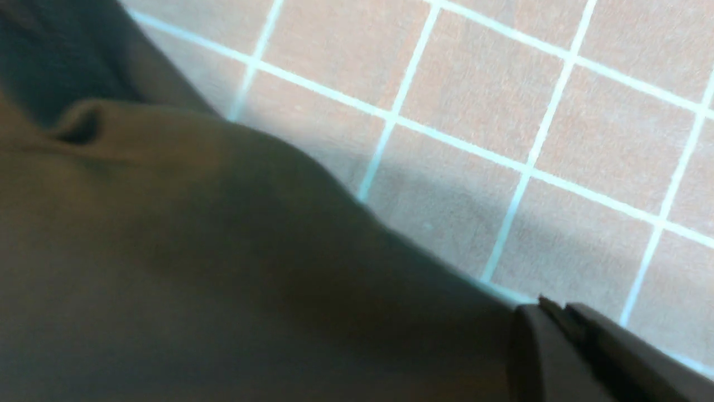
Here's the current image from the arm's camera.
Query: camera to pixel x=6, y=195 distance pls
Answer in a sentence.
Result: Along the camera's viewing axis, pixel x=6, y=195 is 14.1 cm out.
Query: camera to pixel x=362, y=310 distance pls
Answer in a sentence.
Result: Along the camera's viewing axis, pixel x=362, y=310 is 15.0 cm out.
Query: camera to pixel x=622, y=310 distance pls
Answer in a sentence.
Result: Along the camera's viewing axis, pixel x=622, y=310 is 16.1 cm out.
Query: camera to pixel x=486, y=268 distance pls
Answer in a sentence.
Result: Along the camera's viewing axis, pixel x=486, y=268 is 16.0 cm out.
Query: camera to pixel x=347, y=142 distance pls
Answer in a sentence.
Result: Along the camera's viewing axis, pixel x=347, y=142 is 15.9 cm out.
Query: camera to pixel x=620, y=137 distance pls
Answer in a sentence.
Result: Along the camera's viewing axis, pixel x=620, y=137 is 16.1 cm out.
